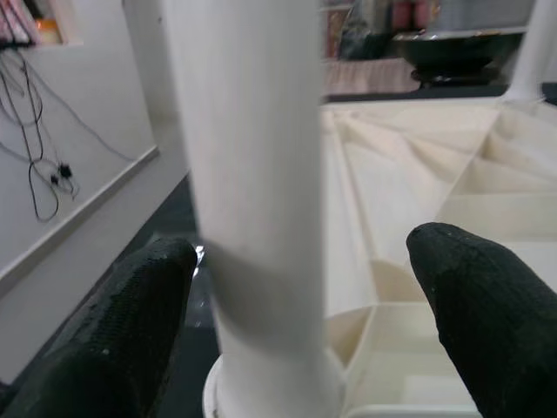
* **the point at <291, 402> depth (from camera):** 0.105 m
* **measured depth of the point at <204, 21>:** 0.072 m
* **camera depth of the point at <470, 366>:** 0.072 m
* **sensor-to-point at <237, 190> distance:** 0.084 m
* **real distance the point at <470, 366> to the point at <291, 402>:** 0.056 m
